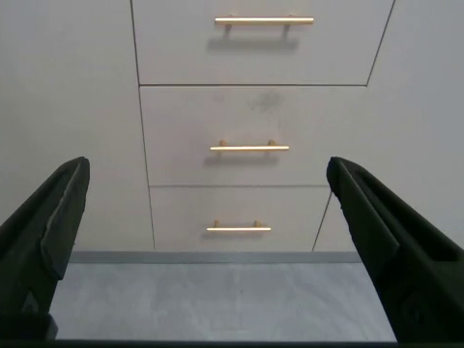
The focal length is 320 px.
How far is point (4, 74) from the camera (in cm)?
56.0
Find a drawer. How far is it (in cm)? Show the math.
Position in the image: (193, 52)
Endpoints: (136, 42), (379, 42)
Size in pixels = 379 - 136 = 243 px
True size ~ 40.5 cm
Depth = focal length * true size / size in pixels = 320 * 40.5 / 243 = 53.3 cm
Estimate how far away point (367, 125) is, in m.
0.617
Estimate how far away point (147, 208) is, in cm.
75.9
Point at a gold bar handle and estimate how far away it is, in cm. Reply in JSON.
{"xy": [273, 146], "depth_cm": 64.0}
